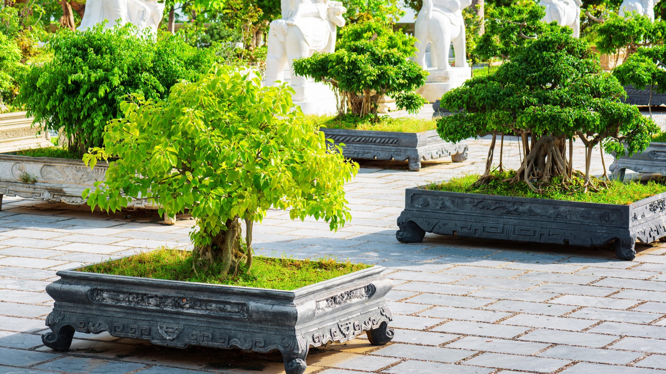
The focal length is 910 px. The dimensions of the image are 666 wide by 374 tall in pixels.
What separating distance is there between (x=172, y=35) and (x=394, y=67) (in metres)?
3.61

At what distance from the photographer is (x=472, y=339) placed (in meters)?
5.17

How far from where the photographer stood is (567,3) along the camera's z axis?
2202 centimetres

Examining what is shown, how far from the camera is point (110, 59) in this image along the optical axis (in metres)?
9.05

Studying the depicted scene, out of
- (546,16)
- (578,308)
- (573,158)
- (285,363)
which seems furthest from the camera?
(546,16)

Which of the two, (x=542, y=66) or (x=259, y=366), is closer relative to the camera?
(x=259, y=366)

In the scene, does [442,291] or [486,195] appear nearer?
[442,291]

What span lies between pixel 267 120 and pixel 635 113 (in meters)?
4.11

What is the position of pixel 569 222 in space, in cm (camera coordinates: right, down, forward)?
(191, 28, 736)

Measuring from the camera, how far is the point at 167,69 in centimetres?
906

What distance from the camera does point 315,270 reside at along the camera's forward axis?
5188 millimetres

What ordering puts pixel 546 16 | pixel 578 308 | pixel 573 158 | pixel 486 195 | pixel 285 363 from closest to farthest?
pixel 285 363
pixel 578 308
pixel 486 195
pixel 573 158
pixel 546 16

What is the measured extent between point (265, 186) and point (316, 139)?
416 mm

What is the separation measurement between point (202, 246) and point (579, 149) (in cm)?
1001

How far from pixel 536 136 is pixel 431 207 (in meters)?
1.16

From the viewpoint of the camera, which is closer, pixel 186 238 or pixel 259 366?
pixel 259 366

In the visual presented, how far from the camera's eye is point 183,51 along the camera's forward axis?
9.38m

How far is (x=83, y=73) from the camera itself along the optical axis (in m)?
8.94

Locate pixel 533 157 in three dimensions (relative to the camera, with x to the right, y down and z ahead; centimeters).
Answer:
(177, -26, 801)

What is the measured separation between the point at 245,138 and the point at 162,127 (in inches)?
17.0

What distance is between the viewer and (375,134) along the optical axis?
12.4 m

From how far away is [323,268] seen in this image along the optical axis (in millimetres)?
5234

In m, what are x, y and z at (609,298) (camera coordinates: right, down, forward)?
(1.84, 0.74, 6.06)
